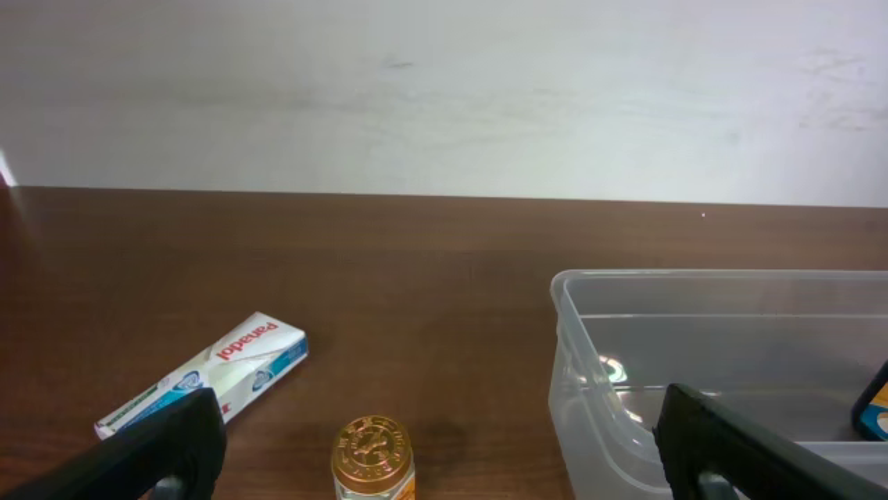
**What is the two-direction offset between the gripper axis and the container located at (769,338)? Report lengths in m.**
0.227 to the right / 0.121 down

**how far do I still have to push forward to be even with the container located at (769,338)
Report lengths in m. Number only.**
0.185

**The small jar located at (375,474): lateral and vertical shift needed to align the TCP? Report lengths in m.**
0.033 to the left / 0.118 down

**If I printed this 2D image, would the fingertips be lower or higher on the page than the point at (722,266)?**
lower

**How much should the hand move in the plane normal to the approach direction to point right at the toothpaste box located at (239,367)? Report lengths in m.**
0.138 to the left / 0.129 down

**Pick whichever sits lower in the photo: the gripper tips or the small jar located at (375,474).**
the small jar located at (375,474)

